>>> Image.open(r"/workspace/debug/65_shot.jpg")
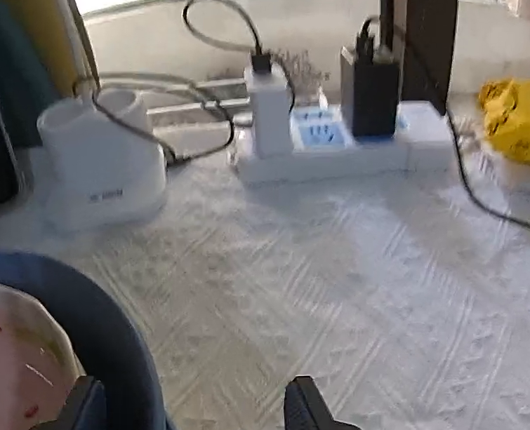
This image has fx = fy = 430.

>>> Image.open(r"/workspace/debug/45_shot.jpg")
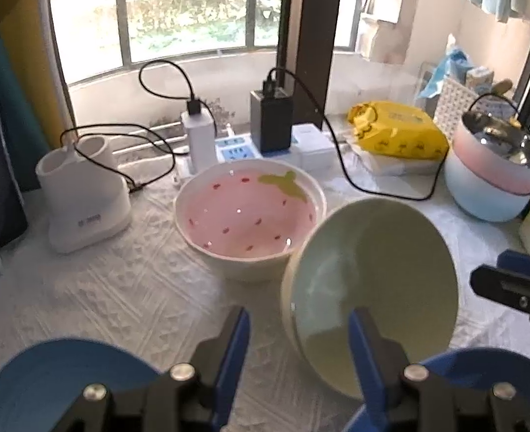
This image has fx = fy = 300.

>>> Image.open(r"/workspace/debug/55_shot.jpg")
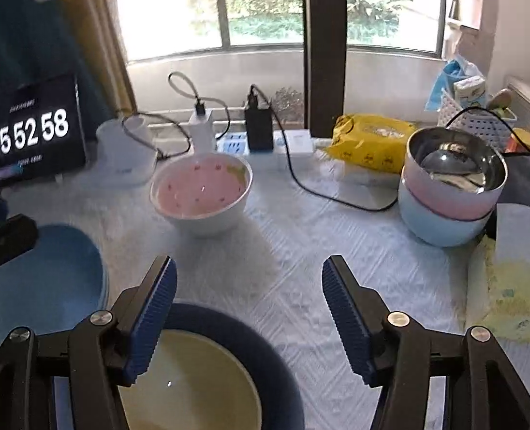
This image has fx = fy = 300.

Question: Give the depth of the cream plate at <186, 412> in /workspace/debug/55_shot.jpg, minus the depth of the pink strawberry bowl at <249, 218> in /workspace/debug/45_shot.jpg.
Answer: -78 mm

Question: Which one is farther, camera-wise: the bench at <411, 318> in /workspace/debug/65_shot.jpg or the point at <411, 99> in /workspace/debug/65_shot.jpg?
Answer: the point at <411, 99> in /workspace/debug/65_shot.jpg

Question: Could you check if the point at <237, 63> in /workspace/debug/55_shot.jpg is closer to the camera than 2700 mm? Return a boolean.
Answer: true

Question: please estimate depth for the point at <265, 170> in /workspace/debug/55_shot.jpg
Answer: approx. 425 mm

